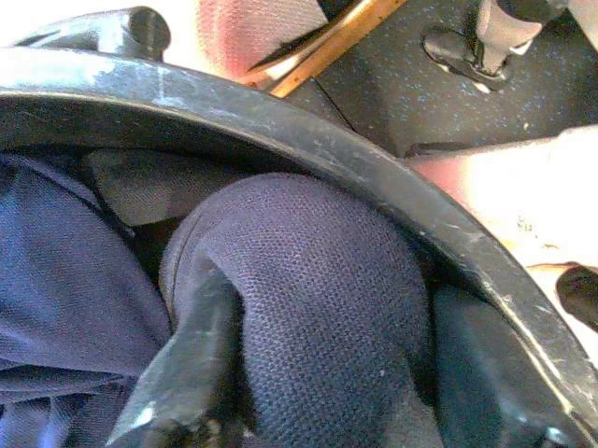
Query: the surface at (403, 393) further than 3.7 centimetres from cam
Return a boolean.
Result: true
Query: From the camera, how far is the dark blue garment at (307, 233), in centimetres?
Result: 7.3 centimetres
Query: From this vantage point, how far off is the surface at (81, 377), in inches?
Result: 4.5 inches
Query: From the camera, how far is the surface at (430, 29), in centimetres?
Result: 64.6 centimetres
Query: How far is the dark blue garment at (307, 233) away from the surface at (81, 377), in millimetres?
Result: 92 millimetres
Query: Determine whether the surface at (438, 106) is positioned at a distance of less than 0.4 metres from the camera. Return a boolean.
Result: false
